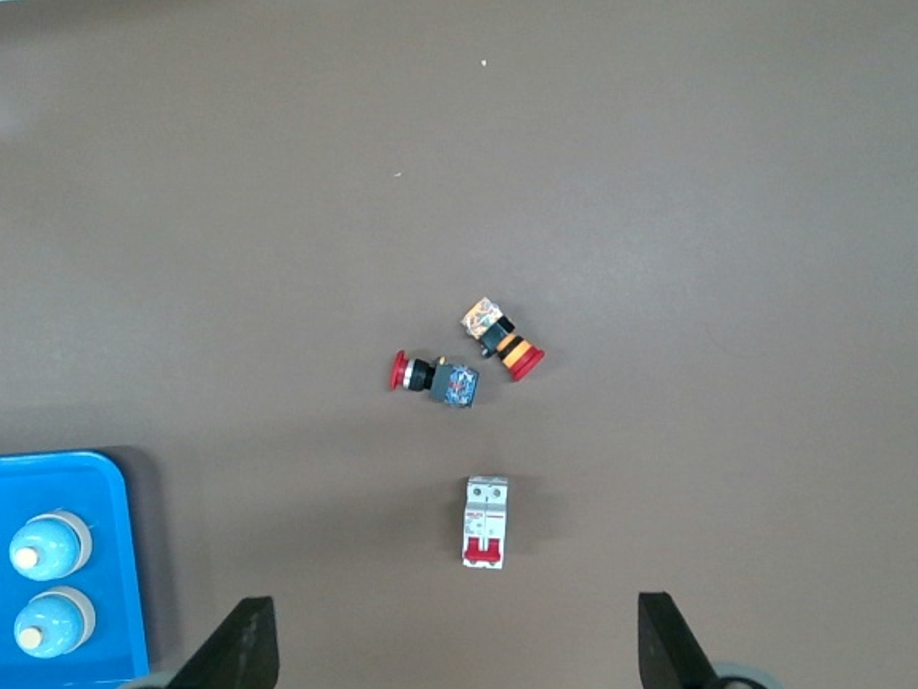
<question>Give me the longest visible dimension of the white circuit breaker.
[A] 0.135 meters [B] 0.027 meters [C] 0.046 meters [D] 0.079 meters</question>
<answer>D</answer>
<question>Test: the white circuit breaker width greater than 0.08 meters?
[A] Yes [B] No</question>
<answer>B</answer>
